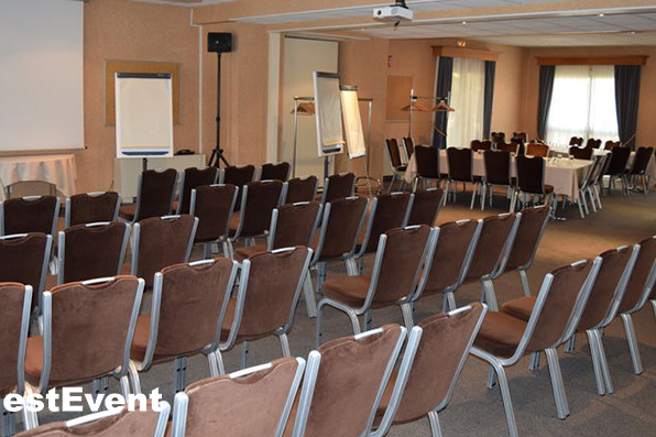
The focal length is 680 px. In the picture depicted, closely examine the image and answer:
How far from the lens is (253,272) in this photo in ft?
11.4

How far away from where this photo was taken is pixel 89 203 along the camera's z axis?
5.38 meters

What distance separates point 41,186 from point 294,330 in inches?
243

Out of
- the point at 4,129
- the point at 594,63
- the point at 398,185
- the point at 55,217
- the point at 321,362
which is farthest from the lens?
the point at 594,63

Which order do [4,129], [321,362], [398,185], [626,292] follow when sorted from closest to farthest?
1. [321,362]
2. [626,292]
3. [4,129]
4. [398,185]

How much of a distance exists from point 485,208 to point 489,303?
6330 millimetres

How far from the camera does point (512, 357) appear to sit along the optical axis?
3627 mm

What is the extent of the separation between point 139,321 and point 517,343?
2076 mm

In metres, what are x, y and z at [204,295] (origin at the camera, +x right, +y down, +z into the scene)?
(-0.61, 0.38, 3.34)

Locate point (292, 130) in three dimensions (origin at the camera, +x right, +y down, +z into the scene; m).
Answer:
(-0.65, -1.61, 12.26)

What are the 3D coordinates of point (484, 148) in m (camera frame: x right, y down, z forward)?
(3.42, -1.54, 14.85)

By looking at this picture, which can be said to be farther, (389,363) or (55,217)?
(55,217)

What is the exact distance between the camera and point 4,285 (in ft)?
9.23

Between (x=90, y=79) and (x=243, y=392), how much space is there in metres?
9.13

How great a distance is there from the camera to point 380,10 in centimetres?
718

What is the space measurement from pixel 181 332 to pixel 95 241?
1.14m

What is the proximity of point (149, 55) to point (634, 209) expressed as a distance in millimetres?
8563

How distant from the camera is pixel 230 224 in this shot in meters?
6.28

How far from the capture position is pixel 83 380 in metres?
3.13

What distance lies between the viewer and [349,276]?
4.80 meters

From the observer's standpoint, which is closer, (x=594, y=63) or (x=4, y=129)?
(x=4, y=129)

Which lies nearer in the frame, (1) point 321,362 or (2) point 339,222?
(1) point 321,362

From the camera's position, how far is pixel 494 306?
16.7ft
